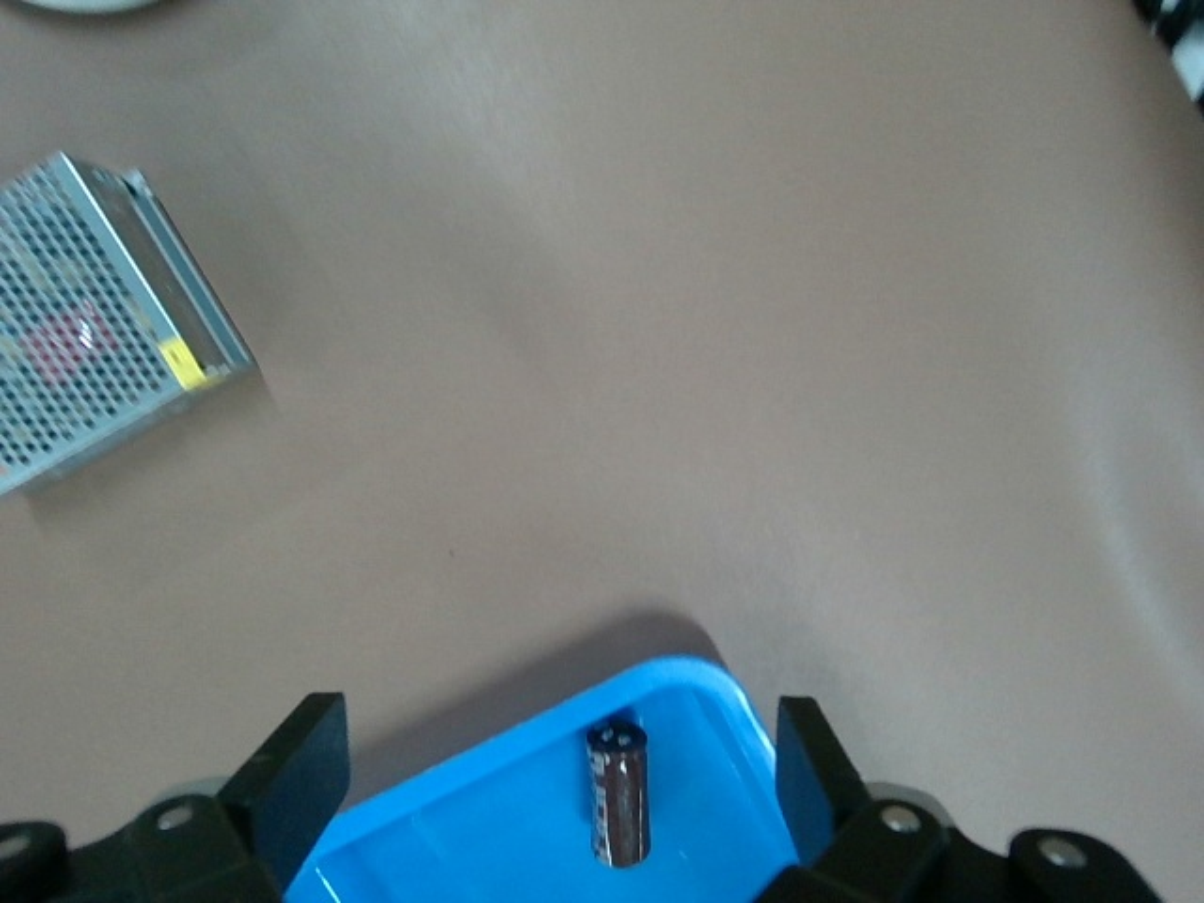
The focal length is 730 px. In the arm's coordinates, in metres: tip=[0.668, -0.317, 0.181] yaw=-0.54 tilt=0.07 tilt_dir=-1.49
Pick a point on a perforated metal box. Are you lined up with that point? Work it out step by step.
Perforated metal box: pixel (95, 318)
Going straight down, the gripper lands at: (569, 533)
Gap right in the picture ≈ -0.187 m
Gap up in the picture ≈ 0.104 m
Picture right, in the arm's axes = (cos(yaw), sin(yaw)) = (cos(-0.54), sin(-0.54)) = (0.858, -0.514)
Picture up, in the arm's axes = (-sin(yaw), cos(yaw)) = (0.514, 0.858)
Move = gap right * picture right + gap up * picture up = -0.187 * (0.858, -0.514) + 0.104 * (0.514, 0.858) = (-0.107, 0.185) m
Target = tip + move = (0.668, -0.317) + (-0.107, 0.185) = (0.561, -0.132) m
Length of the move = sqrt((-0.107)^2 + 0.185^2) = 0.214 m
Lined up (within 0.02 m)? 0.214 >= 0.02, so no
